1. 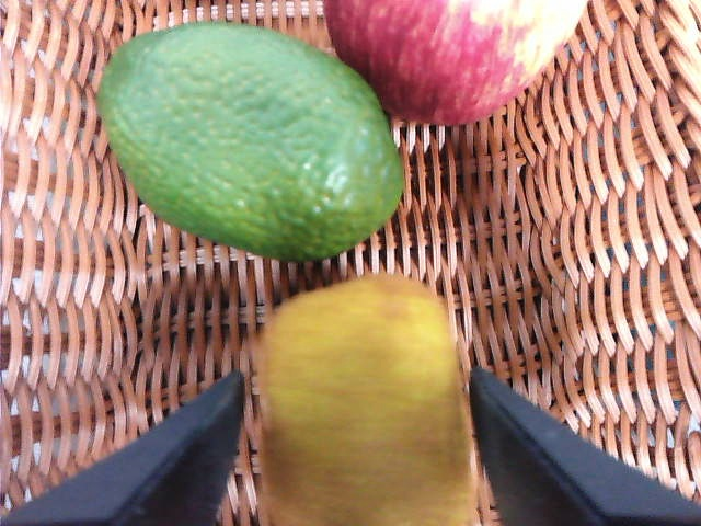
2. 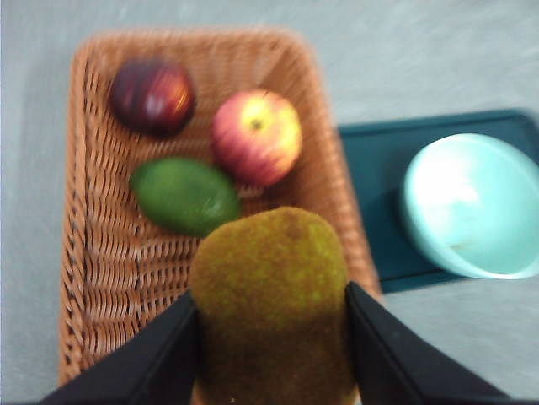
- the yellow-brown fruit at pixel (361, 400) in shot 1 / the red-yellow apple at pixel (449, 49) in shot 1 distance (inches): 3
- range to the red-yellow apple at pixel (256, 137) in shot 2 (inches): 11
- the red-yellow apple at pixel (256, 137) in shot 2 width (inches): 3
